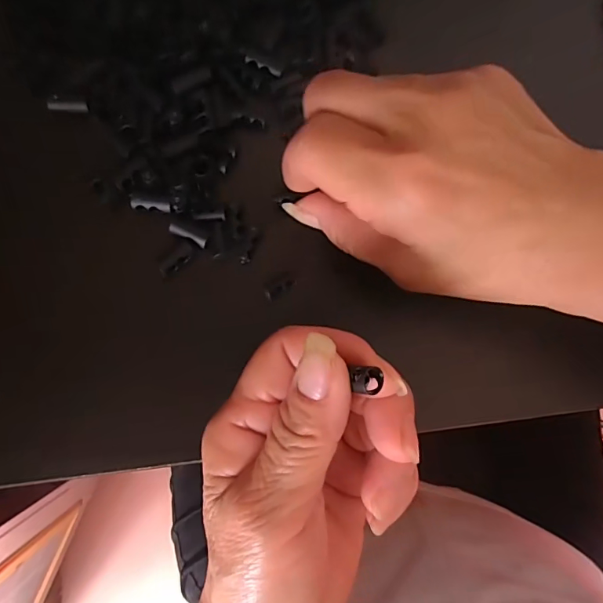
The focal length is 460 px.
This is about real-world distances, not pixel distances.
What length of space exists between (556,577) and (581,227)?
25.5 centimetres

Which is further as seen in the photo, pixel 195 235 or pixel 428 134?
pixel 195 235

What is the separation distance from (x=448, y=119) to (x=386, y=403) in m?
0.093

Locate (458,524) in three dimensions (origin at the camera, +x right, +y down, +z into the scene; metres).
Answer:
(0.107, 0.153, 0.308)

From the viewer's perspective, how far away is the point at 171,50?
21.0 cm

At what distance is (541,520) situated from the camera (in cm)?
46.5

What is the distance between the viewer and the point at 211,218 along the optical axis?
21.1cm

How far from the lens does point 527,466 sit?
0.486m

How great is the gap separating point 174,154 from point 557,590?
13.28 inches

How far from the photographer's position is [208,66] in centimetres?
21.2

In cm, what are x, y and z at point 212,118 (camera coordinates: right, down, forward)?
(-3.9, -7.9, 21.0)

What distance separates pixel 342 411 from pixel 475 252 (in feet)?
0.234

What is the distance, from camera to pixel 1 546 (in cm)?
49.3

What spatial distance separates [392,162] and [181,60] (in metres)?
0.117

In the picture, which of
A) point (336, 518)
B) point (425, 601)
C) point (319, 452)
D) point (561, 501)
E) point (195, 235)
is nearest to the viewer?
point (319, 452)

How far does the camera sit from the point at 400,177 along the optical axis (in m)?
0.150

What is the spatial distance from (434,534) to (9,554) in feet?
1.714

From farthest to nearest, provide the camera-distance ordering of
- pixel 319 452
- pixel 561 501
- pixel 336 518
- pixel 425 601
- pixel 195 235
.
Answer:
pixel 561 501 → pixel 425 601 → pixel 195 235 → pixel 336 518 → pixel 319 452

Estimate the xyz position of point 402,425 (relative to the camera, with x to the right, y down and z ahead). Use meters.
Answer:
(0.034, 0.042, 0.154)

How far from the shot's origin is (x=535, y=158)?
0.160 meters

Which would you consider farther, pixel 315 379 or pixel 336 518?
pixel 336 518

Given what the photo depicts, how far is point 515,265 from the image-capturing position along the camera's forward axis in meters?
0.166

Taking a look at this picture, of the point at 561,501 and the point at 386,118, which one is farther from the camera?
the point at 561,501
